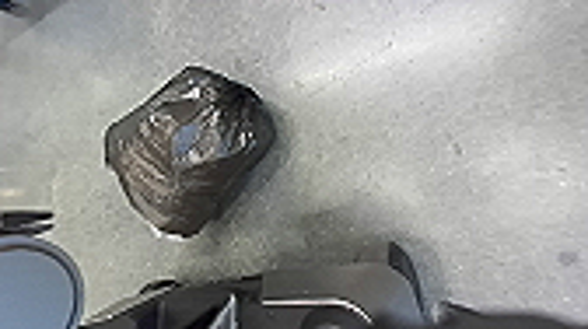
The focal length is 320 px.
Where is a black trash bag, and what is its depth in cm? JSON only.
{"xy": [187, 145], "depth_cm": 58.3}
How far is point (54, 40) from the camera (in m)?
1.24
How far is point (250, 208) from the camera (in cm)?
75.0
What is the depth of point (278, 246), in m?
0.71
